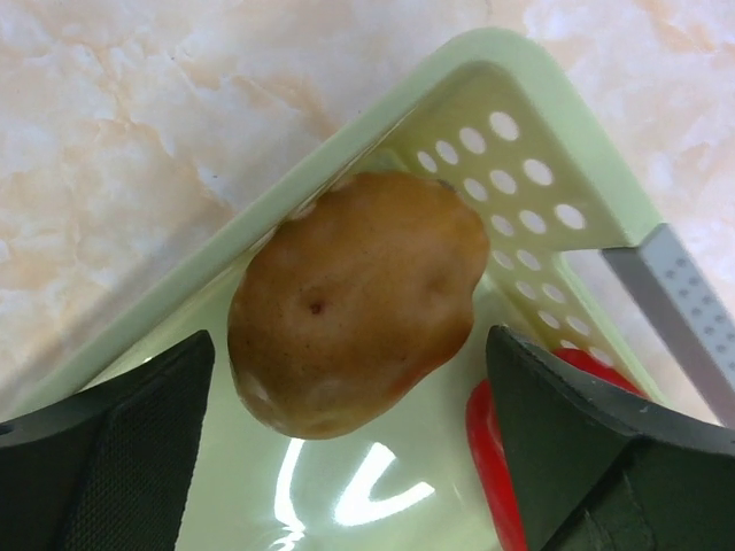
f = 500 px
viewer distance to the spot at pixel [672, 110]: 8.5 inches.
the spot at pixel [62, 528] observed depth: 2.7 inches.
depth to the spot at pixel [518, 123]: 4.8 inches.
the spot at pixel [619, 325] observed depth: 8.6 inches.
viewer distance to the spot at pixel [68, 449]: 2.8 inches.
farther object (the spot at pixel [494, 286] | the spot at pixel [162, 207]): The spot at pixel [494, 286].
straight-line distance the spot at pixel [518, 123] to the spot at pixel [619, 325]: 5.3 inches.
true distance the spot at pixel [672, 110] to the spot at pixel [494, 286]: 4.4 inches.
